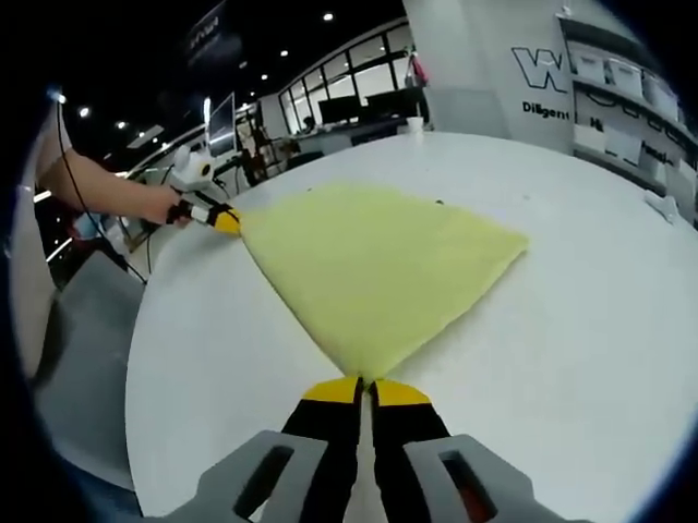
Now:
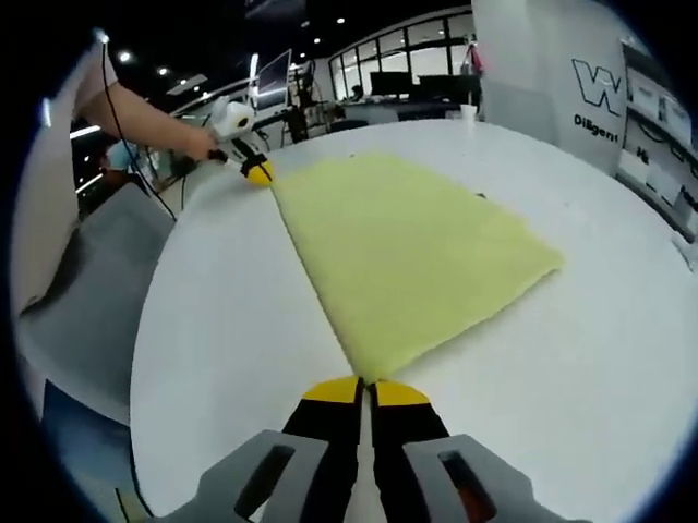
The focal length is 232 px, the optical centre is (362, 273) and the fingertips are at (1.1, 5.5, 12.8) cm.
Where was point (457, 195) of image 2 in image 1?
[416, 206]
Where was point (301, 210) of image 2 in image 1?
[270, 247]
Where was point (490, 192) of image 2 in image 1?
[447, 197]
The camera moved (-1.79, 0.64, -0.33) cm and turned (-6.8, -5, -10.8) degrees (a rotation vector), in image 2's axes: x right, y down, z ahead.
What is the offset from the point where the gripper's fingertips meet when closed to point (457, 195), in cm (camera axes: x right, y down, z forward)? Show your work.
Match in image 1: (416, 206)
Lens distortion: small
Corrected for the turn = (416, 206) rotated by (6.8, 5, 10.8) degrees = (456, 187)
Parallax in y = 187 − 195 = -8 px, too small to triangulate
Depth by eye ≈ 25.6 cm
Right of the camera ≈ 11.7 cm
Down from the camera ≈ -9.6 cm
Offset = (right, down, depth) − fingertips = (11.7, -9.6, 25.6) − (1.1, 5.5, 12.8) = (10.6, -15.1, 12.8) cm
Between the fingers? no
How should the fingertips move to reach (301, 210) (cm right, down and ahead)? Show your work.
Match in image 1: (270, 247)
Lens distortion: too large to triangulate
Depth by eye ≈ 27.7 cm
Right of the camera ≈ -7.6 cm
Down from the camera ≈ -7.9 cm
Offset = (right, down, depth) − fingertips = (-7.6, -7.9, 27.7) − (1.1, 5.5, 12.8) = (-8.7, -13.4, 14.9) cm
Between the fingers? no
